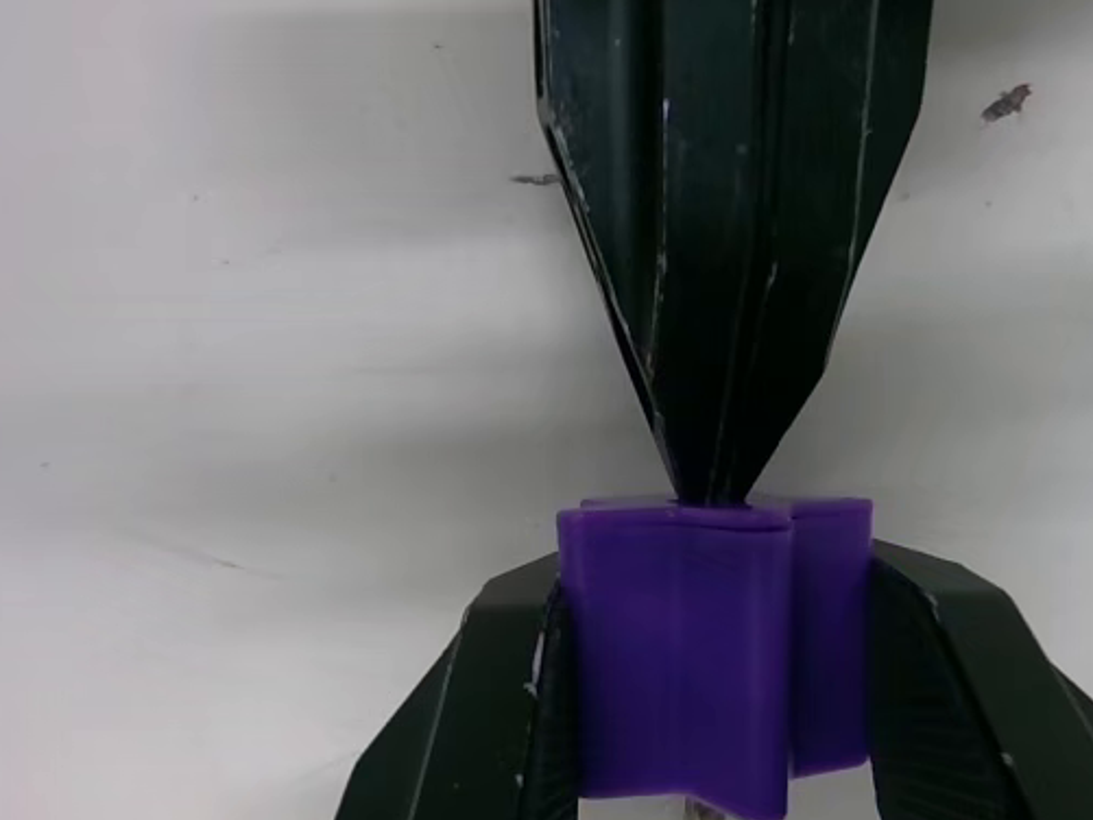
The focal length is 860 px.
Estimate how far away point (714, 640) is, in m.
0.082
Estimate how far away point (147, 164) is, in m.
0.102
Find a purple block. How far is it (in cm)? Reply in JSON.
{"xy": [716, 657], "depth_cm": 8.2}
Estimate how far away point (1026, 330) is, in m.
0.112
